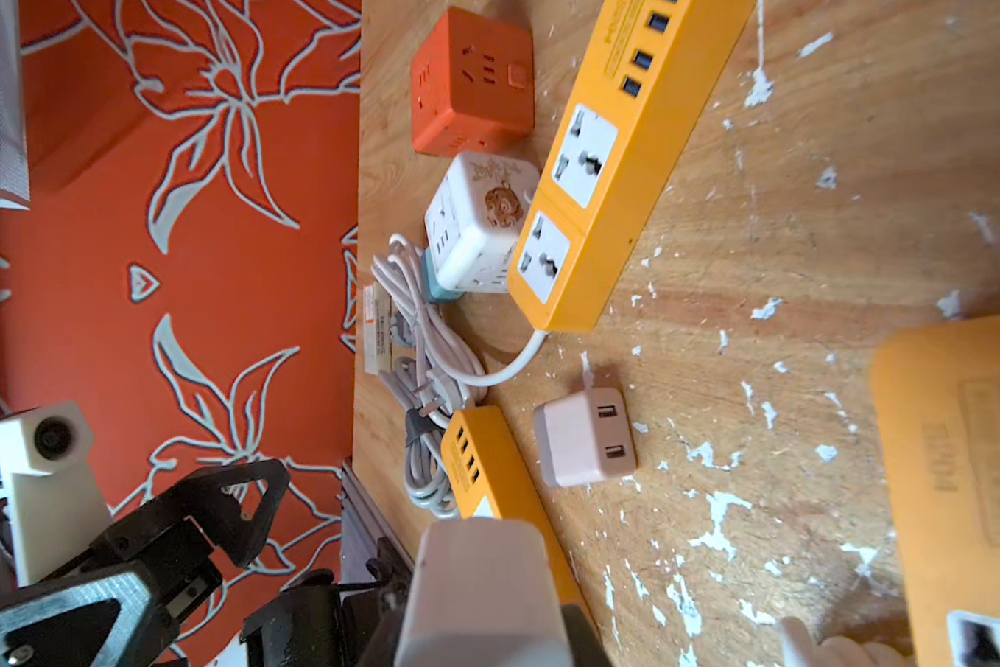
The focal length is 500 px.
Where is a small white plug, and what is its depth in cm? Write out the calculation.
Position in the image: (583, 424)
Opposite edges: (537, 446), (629, 428)
Size in pixels = √((629 - 537)² + (446 - 428)²) = 94 px
Real size ≈ 4.8 cm
Distance = focal length × real size / size in pixels = 500 × 4.8 / 94 = 25.5 cm
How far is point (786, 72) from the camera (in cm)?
17.5
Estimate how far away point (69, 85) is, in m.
0.55
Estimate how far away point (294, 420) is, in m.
0.73
